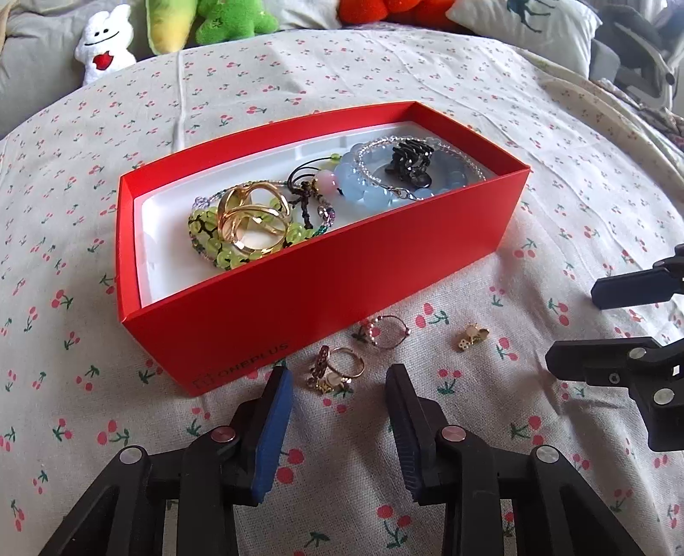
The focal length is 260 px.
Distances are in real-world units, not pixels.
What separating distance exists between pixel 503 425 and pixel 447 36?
2.018 ft

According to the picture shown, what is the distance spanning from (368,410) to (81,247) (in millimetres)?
198

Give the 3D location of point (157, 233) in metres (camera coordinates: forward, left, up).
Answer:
(0.118, 0.080, 0.024)

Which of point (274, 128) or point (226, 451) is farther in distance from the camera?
point (274, 128)

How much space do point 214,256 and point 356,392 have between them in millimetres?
76

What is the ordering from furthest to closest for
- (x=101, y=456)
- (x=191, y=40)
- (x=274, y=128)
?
(x=191, y=40) → (x=274, y=128) → (x=101, y=456)

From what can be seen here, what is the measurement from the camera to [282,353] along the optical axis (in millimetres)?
124

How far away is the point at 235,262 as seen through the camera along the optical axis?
0.353 ft

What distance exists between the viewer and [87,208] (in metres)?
0.178

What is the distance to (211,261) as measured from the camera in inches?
4.41

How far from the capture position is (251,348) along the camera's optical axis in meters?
0.110

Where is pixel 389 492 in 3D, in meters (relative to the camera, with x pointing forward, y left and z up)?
(0.095, -0.017, -0.074)

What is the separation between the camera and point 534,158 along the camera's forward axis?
23.6 cm

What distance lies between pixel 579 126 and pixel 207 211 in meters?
0.471

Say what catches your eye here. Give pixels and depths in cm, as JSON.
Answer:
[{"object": "red box", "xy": [333, 282], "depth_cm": 10.8}, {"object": "cherry-print cloth", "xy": [128, 418], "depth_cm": 10.2}]

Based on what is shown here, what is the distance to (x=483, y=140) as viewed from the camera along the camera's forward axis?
0.473ft

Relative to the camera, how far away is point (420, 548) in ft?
0.259

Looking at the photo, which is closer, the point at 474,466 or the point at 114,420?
the point at 474,466
